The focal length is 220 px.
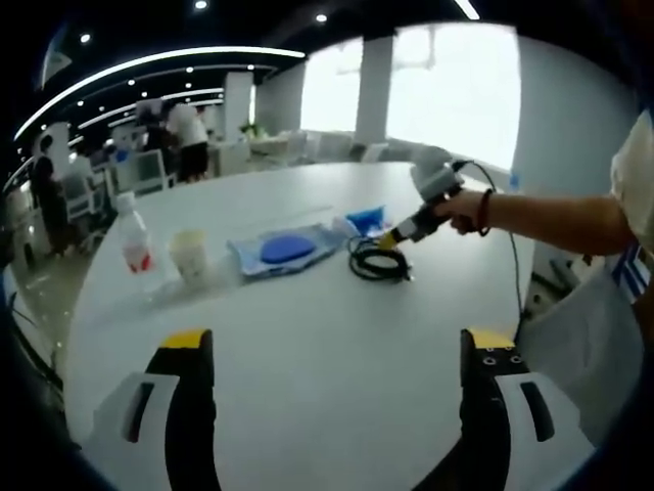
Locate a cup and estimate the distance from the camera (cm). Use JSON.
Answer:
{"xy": [188, 254], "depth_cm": 26.1}

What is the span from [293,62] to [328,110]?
6.371 feet

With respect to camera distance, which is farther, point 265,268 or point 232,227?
point 232,227

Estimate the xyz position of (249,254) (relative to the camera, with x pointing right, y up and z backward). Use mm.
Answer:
(-161, -26, -384)

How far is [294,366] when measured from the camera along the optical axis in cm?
21.3

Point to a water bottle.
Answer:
[133,237]

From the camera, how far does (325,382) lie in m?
0.199

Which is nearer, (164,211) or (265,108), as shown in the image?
(164,211)

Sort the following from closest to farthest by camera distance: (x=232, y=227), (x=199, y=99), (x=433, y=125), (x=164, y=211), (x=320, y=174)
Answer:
1. (x=232, y=227)
2. (x=164, y=211)
3. (x=320, y=174)
4. (x=433, y=125)
5. (x=199, y=99)

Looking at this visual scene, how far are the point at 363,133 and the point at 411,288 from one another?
312.4cm

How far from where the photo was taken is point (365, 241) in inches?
18.10

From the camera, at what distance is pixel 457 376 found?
19.6cm

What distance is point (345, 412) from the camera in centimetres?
16.7

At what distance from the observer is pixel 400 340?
0.834 feet

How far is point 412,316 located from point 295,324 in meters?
0.166

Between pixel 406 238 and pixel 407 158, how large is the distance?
2564 mm

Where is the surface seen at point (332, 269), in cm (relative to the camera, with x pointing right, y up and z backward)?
(-0.5, -5.2, -38.1)

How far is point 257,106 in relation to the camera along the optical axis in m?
5.299

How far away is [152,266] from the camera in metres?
0.233
